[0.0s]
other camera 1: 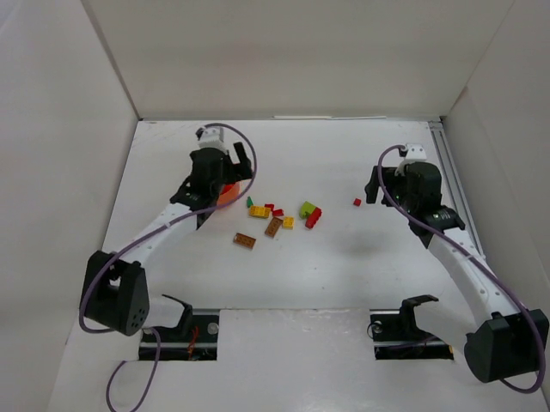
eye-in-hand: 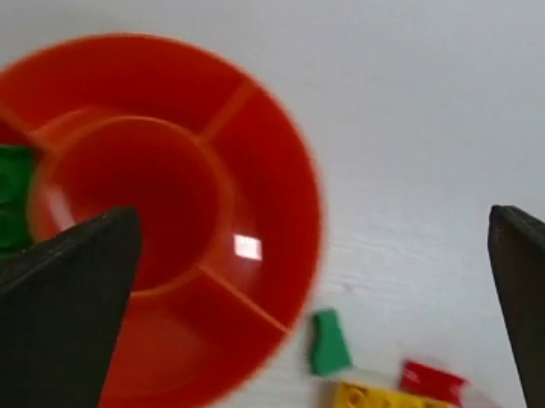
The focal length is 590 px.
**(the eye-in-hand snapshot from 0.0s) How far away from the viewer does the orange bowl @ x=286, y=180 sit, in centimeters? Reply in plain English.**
The camera's distance to the orange bowl @ x=286, y=180 comes out to 25.2 cm.

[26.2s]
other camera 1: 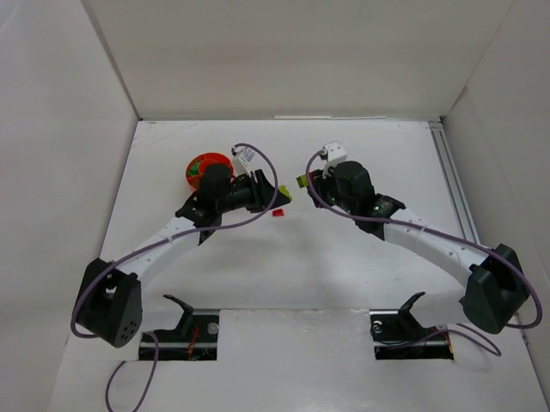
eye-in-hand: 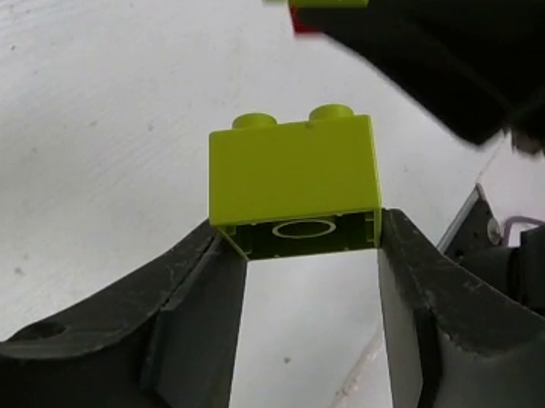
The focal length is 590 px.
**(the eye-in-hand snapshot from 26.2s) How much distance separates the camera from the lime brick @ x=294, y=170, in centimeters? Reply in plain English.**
The camera's distance to the lime brick @ x=294, y=170 comes out to 12.6 cm.

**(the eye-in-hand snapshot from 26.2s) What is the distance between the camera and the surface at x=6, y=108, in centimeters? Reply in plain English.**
In camera coordinates, the surface at x=6, y=108 has a depth of 29.1 cm.

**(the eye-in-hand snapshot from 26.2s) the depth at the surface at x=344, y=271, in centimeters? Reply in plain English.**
Relative to the camera, the surface at x=344, y=271 sits at a depth of 45.9 cm.

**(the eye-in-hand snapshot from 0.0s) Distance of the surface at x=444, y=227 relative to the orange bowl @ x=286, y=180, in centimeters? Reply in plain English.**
Straight-line distance, the orange bowl @ x=286, y=180 to the surface at x=444, y=227: 14.3 cm.

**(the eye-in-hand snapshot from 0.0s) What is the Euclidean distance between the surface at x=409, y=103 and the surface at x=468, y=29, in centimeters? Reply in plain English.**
The 3D distance between the surface at x=409, y=103 and the surface at x=468, y=29 comes to 7.6 cm.

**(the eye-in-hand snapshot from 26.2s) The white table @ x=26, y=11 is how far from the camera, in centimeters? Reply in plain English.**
The white table @ x=26, y=11 sits 30.0 cm from the camera.

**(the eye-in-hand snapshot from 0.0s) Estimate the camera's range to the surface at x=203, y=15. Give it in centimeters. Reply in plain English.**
The camera's distance to the surface at x=203, y=15 comes out to 34.7 cm.

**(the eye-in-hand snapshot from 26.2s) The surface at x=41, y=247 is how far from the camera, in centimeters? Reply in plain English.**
The z-distance from the camera to the surface at x=41, y=247 is 29.9 cm.

